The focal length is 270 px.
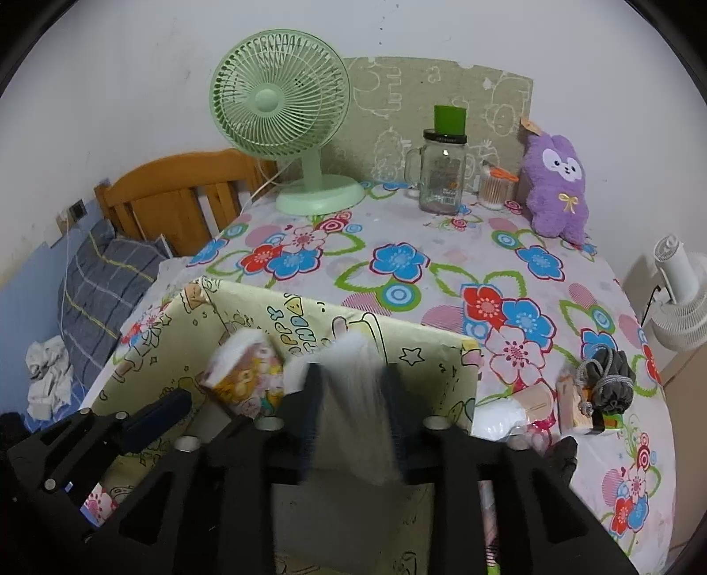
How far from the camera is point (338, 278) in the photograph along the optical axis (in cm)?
32.1

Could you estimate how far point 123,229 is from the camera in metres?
0.836

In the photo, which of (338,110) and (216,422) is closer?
(216,422)

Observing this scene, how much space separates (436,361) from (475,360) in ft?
0.084

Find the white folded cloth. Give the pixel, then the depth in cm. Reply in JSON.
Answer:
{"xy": [354, 398], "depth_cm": 13.0}

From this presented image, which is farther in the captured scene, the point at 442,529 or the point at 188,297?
the point at 188,297

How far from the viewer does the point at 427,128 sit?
1.461 feet

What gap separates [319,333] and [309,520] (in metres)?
0.130

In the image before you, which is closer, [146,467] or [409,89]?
[146,467]

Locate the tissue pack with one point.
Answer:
(245,374)

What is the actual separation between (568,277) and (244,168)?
0.691 m

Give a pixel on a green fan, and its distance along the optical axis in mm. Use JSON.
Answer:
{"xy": [283, 115], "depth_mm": 296}

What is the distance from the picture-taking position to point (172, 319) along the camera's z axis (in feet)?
0.529

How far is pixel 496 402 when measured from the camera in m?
0.181

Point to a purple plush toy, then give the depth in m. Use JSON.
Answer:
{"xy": [559, 186], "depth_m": 0.332}

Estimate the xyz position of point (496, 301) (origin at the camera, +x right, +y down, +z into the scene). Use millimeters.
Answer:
(164, -2, 278)

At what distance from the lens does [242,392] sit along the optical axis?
0.158 meters

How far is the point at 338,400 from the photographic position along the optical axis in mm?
132

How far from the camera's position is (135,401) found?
0.424 feet

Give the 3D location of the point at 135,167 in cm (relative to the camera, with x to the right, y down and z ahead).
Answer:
(-75.6, -47.5, 63.9)

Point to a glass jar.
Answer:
(442,173)

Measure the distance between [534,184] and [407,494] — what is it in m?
0.503
